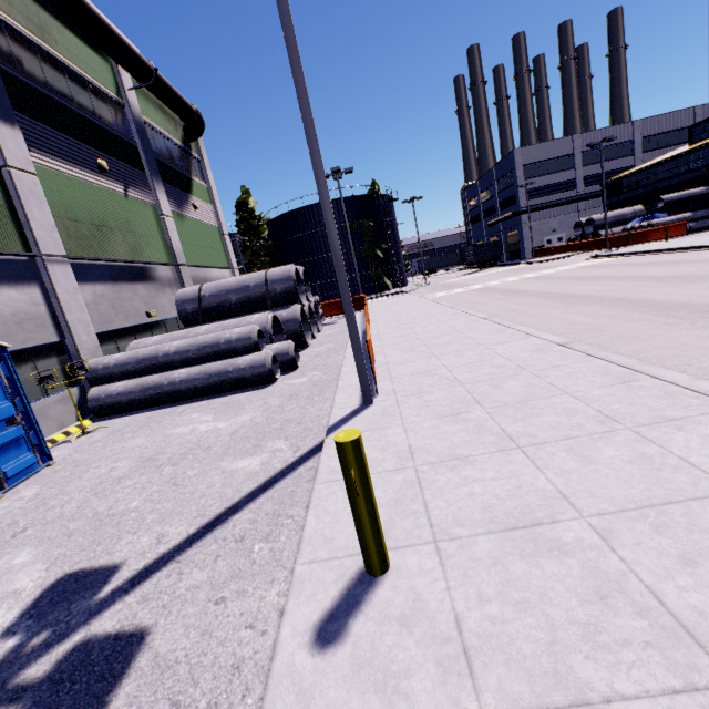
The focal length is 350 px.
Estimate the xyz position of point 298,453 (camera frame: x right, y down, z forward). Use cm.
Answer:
(-89, 158, 563)

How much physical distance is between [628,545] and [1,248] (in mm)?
14200

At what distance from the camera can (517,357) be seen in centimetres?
756

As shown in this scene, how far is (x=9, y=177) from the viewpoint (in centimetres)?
1009

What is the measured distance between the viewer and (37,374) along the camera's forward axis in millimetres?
10008

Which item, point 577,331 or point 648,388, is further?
point 577,331

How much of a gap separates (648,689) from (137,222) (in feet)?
64.5

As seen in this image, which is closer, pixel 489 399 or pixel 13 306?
pixel 489 399

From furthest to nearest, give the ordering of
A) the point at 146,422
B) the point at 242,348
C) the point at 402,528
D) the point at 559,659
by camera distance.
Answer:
the point at 242,348 > the point at 146,422 > the point at 402,528 > the point at 559,659

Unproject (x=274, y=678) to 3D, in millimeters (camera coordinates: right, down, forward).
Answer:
(-510, 2057, 2250)

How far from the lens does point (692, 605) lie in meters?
2.15

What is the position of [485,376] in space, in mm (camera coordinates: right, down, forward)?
(2537, 418, 6852)

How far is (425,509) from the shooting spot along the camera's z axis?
3502 millimetres

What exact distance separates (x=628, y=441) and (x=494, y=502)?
1.78 m

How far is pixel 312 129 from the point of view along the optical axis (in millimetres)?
5715

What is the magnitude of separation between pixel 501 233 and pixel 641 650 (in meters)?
65.0

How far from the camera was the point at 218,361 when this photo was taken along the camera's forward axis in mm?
10688

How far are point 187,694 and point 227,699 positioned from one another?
0.32m

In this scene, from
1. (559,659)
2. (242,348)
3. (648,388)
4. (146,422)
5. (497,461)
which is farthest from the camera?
(242,348)

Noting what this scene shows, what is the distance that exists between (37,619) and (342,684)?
3.23m

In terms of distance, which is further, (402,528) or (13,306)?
(13,306)

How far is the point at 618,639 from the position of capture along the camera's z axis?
6.73 feet

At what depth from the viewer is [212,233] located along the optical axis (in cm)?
2406
